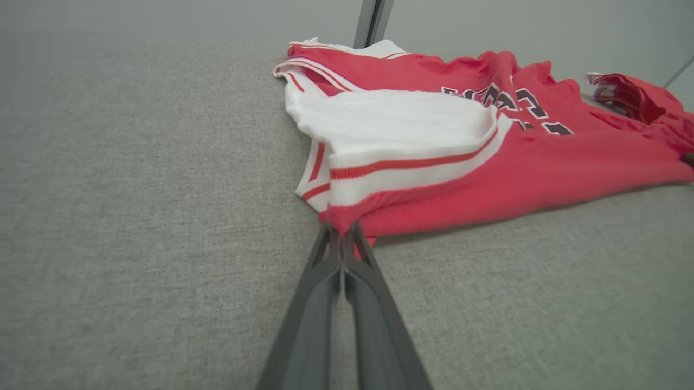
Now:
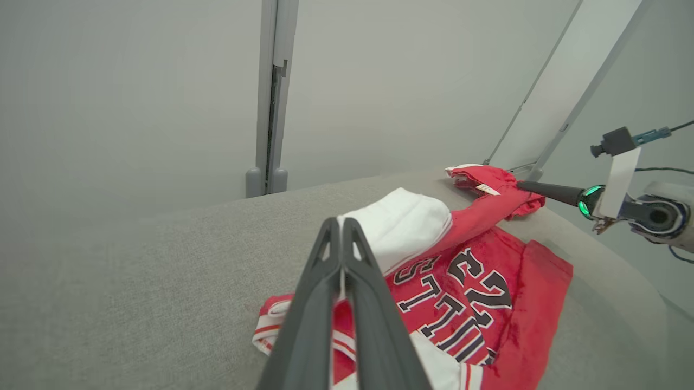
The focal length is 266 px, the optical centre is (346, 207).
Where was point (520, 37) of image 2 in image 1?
out of view
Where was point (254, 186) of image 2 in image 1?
hidden
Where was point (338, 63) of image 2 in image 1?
out of view
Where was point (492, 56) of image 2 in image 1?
out of view
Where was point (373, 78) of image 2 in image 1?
out of view
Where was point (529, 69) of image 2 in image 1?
out of view
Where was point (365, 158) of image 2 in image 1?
hidden
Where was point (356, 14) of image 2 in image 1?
out of view
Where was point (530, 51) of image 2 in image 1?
out of view
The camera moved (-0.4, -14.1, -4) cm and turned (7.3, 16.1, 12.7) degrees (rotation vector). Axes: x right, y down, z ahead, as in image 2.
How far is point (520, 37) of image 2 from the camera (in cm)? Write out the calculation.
Same point in image 1: out of view, so can't triangulate
Depth by eye ≈ 87.1 cm
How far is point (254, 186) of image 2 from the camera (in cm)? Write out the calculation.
Same point in image 1: hidden, so can't triangulate
Depth by eye ≈ 68.3 cm
